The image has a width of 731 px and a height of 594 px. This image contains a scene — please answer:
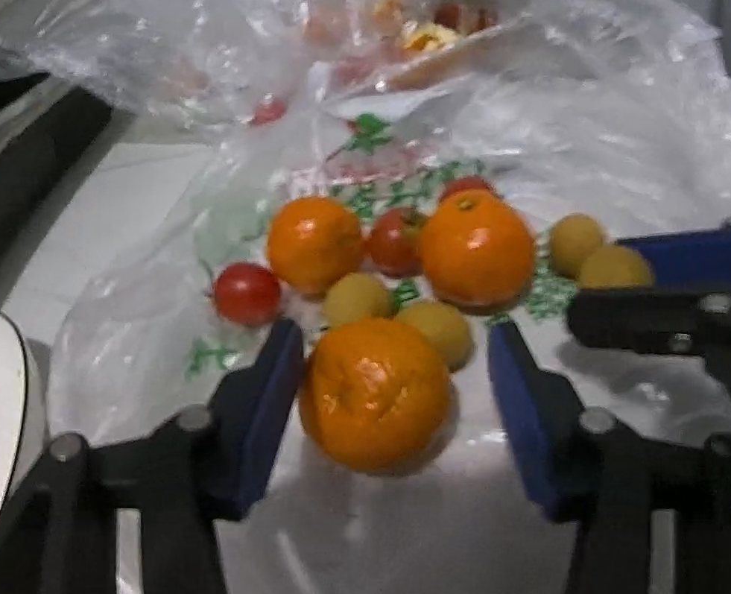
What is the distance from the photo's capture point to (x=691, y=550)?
0.168 feet

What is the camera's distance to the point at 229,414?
88 millimetres

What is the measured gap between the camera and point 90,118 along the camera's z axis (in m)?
0.38

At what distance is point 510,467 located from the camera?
0.13 metres

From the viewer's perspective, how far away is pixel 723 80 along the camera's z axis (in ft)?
0.47

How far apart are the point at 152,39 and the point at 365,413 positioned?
1.049 feet

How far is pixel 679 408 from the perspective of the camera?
12.6 centimetres

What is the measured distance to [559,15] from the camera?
186 millimetres

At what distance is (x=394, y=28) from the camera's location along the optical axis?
37.4 cm

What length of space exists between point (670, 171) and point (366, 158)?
6.02 inches

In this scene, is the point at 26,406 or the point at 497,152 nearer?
the point at 26,406

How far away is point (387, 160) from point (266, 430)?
0.17 meters

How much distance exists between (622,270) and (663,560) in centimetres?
9.1

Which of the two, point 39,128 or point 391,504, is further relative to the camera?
point 39,128

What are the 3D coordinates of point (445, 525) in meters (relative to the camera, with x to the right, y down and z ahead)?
(0.022, 0.068, 0.122)

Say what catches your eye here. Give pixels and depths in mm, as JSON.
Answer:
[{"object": "flattened plastic bag", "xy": [336, 178], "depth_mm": 226}]

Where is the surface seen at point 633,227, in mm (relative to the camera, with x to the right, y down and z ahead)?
(122, -28, 181)

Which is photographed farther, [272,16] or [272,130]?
[272,16]
